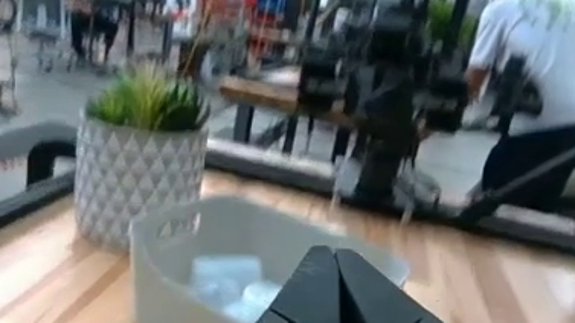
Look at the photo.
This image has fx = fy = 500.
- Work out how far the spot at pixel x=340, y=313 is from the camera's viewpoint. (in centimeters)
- Approximately 8 cm.
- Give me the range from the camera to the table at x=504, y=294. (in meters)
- The depth is 0.55 m.
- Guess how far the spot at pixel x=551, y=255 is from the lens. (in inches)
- 27 in or so.
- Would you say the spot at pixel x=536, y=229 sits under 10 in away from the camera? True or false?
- false
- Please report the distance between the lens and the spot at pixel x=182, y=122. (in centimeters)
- Roughly 50 cm from the viewpoint.
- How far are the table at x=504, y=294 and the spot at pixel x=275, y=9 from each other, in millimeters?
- Best guess: 3732 mm.
